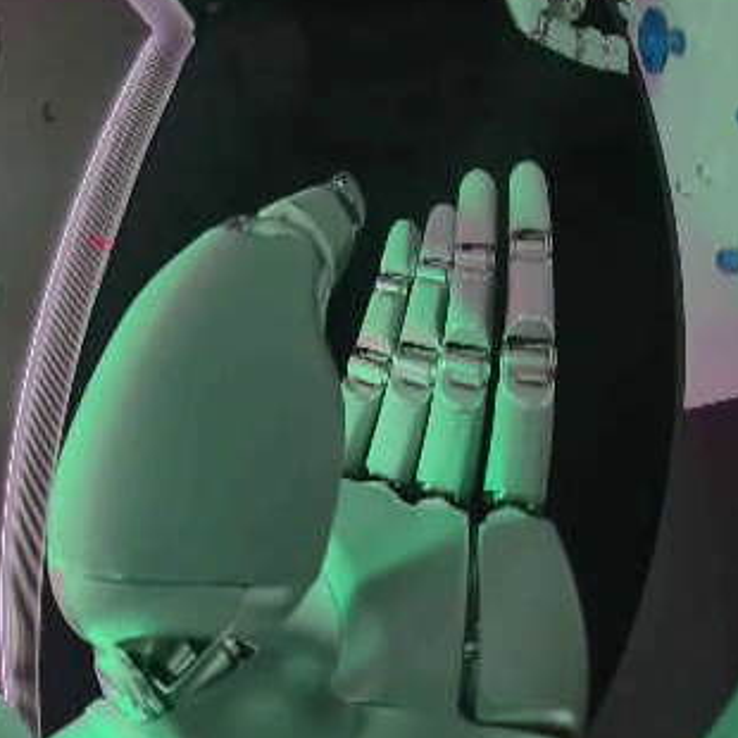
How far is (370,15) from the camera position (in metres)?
0.79

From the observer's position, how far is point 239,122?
2.917 ft

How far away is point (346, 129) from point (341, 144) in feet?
0.14

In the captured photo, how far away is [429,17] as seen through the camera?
2.381ft

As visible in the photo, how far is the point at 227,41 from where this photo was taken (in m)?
1.02

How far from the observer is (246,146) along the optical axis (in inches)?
33.86

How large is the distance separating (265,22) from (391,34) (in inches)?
25.92

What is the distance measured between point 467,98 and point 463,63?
4.42 inches

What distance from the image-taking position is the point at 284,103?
838 mm

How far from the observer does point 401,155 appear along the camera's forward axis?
0.70m

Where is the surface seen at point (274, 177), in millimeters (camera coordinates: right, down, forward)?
(-261, -438, 804)

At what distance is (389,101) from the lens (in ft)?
2.41

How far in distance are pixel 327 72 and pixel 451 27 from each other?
409mm

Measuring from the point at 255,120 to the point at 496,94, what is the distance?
757mm

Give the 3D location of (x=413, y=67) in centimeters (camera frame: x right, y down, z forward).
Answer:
(15.7, -65.8, 72.3)

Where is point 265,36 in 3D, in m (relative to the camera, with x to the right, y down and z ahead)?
(-0.379, -1.078, 0.937)

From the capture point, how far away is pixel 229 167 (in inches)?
33.99
